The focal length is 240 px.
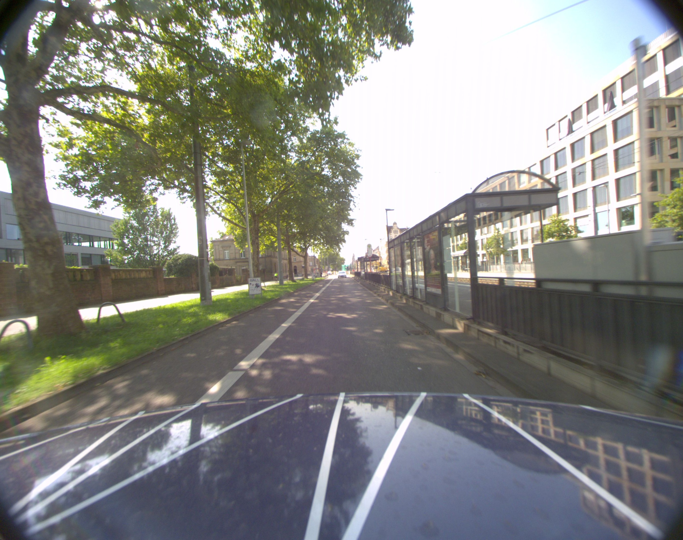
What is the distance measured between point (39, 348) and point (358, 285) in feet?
71.4

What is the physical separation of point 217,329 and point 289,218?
25819 mm

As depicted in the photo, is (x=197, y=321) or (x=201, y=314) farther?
(x=201, y=314)

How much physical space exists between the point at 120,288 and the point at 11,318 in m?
5.86

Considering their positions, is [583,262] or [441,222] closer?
[583,262]

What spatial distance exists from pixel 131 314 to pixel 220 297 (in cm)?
641

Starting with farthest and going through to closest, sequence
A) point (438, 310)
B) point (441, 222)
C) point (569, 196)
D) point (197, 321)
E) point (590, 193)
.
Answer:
point (569, 196) → point (590, 193) → point (197, 321) → point (438, 310) → point (441, 222)

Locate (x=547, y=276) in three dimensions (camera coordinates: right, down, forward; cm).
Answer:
(254, 4, 299)

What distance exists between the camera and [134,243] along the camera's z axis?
34179mm

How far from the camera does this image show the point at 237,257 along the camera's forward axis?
53.7m

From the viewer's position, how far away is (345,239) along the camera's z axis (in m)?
43.4

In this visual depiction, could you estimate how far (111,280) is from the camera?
16.5 meters

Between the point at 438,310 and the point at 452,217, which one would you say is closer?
the point at 452,217

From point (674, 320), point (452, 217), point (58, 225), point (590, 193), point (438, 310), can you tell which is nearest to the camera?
point (674, 320)

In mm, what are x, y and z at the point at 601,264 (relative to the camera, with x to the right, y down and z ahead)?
(2546, -86, 2363)

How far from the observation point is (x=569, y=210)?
3725cm

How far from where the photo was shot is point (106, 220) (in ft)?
169

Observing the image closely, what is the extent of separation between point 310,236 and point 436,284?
3136 centimetres

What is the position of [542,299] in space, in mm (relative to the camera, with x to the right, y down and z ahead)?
(2535, 343, 3049)

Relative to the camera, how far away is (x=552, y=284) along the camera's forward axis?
9.60ft

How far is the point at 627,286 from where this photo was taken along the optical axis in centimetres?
216

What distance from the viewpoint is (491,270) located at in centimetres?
2851

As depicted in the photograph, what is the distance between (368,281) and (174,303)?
16491 millimetres
